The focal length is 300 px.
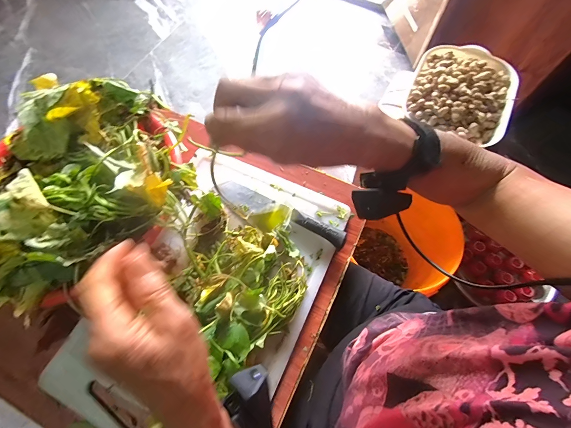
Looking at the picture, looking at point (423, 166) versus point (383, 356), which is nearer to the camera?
point (423, 166)

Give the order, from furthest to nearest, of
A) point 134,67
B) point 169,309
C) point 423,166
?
point 134,67 → point 423,166 → point 169,309

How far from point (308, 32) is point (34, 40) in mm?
1526

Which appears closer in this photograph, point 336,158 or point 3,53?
point 336,158

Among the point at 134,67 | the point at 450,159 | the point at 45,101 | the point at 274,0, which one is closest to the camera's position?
the point at 450,159

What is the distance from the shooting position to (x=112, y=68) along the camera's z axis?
1.45 metres

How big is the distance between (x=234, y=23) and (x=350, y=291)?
174.2 cm

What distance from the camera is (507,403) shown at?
20.6 centimetres

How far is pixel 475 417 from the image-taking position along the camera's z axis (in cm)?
22.1

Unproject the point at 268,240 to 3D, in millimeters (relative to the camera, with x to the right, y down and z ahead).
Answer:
(-29, 46, 519)

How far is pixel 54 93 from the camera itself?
17.64 inches

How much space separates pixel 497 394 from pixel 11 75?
83.22 inches

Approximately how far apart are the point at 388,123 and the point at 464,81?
0.70 meters

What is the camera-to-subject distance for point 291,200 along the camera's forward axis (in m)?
0.58

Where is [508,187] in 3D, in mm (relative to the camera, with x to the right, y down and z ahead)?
(226, -27, 301)

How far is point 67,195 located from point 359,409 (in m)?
0.45

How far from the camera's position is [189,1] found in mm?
1639

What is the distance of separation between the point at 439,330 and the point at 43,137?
63.3 cm

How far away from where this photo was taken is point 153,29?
1.54 m

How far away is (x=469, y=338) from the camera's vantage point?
0.31 metres

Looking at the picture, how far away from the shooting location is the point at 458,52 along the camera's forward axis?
2.852ft

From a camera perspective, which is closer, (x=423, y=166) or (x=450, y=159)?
(x=423, y=166)

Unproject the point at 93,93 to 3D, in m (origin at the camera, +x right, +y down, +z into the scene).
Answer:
(-0.294, -0.184, 0.455)
